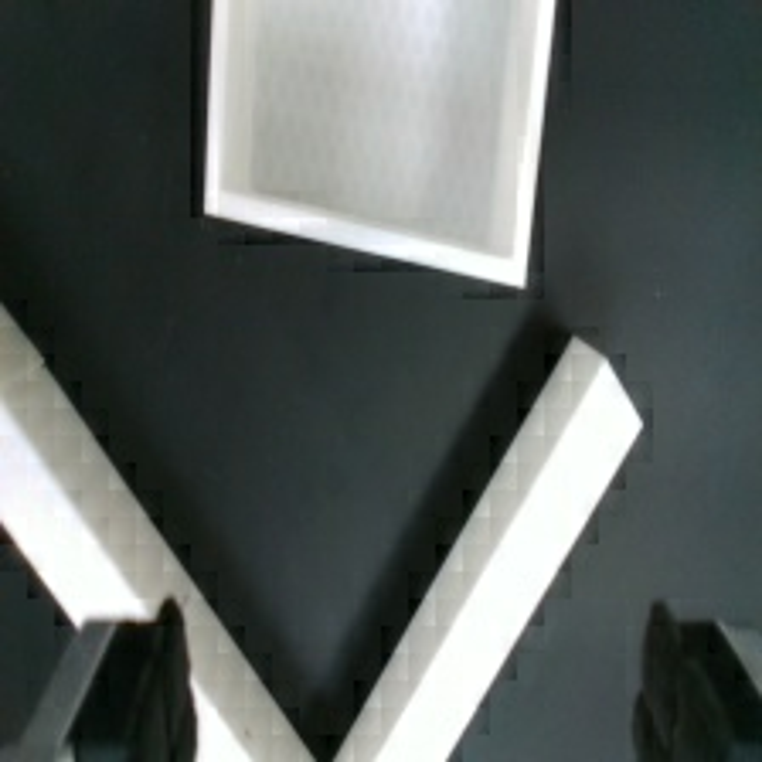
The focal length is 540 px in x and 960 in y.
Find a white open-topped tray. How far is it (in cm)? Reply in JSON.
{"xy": [406, 130], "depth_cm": 20.9}
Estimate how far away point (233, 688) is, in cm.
21.5
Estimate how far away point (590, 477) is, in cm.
19.4
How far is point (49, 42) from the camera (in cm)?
20.0
